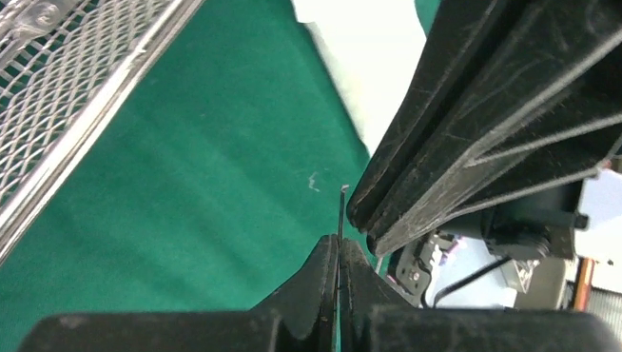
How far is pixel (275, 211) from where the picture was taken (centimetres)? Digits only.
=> 26.2
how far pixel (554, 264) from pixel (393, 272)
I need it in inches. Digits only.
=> 58.6
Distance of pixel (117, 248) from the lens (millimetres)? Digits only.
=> 189
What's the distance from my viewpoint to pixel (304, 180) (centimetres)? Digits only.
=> 28.0
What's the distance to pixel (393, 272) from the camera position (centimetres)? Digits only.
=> 38.2
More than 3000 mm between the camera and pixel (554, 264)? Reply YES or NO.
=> NO
